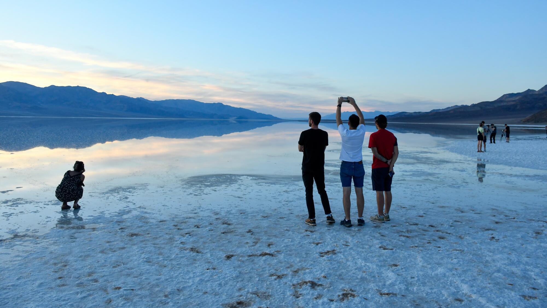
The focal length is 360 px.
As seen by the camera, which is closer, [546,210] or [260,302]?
[260,302]

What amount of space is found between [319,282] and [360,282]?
1.38 feet

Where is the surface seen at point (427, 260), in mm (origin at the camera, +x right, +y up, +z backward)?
(1794, -1233, -4223)

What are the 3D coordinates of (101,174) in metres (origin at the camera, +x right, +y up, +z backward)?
(-5.06, -0.60, -10.70)

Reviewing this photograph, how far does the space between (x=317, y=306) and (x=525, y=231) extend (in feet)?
12.7

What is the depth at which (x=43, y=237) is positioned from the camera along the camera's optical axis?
5043 millimetres

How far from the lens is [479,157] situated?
1603 centimetres

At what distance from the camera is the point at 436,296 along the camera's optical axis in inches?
134

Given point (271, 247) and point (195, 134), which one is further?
point (195, 134)

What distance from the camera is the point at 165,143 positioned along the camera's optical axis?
2244cm

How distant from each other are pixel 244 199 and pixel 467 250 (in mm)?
4257

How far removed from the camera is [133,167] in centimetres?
1203

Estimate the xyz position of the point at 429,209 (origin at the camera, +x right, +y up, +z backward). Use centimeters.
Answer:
(285, -102, -666)

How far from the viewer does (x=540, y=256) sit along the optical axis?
4.30 metres

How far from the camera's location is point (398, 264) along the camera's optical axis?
4.11 metres

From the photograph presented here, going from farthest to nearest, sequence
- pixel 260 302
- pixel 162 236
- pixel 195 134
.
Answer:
pixel 195 134, pixel 162 236, pixel 260 302

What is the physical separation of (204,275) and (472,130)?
190 feet

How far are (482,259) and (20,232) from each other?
6.20 metres

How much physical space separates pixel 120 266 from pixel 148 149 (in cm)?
1487

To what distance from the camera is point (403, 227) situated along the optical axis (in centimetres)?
555

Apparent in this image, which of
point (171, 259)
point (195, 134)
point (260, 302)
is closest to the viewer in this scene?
point (260, 302)

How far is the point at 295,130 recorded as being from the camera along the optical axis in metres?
47.7

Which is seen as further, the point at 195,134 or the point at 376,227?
the point at 195,134
